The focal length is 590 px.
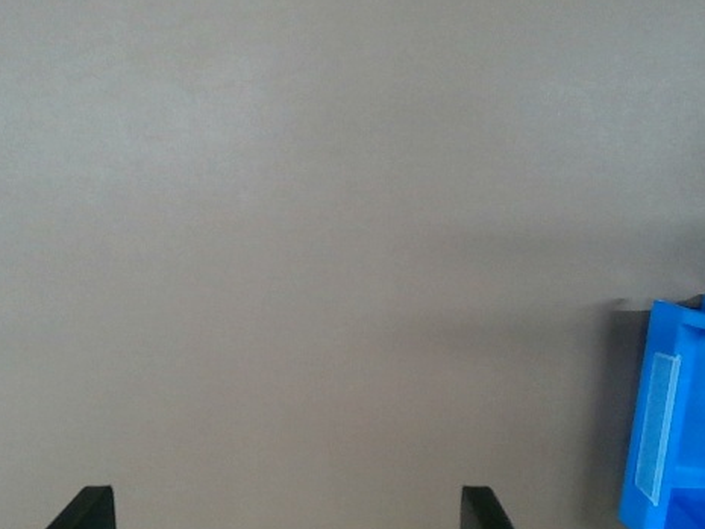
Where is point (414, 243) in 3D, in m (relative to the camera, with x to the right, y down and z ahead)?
(0.063, -0.021, 0.611)

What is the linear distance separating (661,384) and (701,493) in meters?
0.17

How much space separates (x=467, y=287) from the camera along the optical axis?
24.36 inches

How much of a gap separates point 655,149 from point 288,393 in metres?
0.45

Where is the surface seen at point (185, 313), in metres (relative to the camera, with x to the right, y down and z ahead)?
(-0.179, 0.052, 0.621)

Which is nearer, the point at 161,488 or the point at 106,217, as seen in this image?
the point at 106,217

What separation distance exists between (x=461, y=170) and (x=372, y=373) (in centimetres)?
23.1

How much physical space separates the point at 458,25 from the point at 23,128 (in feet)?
1.46

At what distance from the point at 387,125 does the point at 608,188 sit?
9.08 inches

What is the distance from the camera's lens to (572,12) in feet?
1.89

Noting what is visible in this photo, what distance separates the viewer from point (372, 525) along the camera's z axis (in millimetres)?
662

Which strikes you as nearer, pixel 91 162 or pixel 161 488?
pixel 91 162

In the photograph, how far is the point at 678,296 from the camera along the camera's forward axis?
621mm

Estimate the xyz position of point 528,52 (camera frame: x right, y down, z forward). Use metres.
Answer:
(0.167, -0.202, 0.583)

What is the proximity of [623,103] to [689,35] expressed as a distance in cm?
8.2

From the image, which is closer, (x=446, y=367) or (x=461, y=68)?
(x=461, y=68)

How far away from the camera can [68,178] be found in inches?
23.56

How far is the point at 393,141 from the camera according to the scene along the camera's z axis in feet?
1.95

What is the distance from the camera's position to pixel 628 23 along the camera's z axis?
57.9cm

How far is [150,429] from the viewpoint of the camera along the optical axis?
2.105 feet

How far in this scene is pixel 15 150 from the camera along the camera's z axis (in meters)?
0.59
